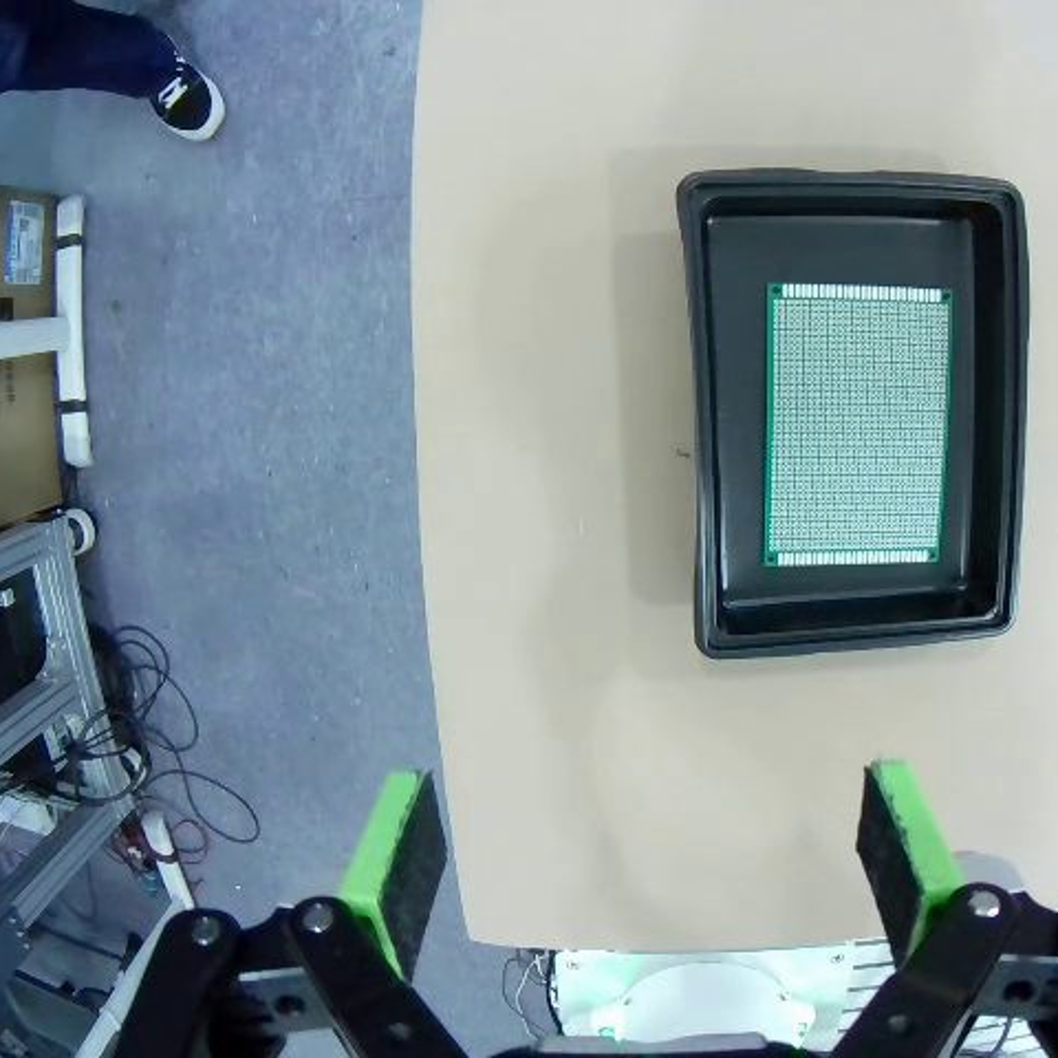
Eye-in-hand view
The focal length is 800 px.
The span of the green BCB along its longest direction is 0.119m.
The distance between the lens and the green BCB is 0.324m.
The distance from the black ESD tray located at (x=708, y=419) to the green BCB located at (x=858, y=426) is 0.074m.
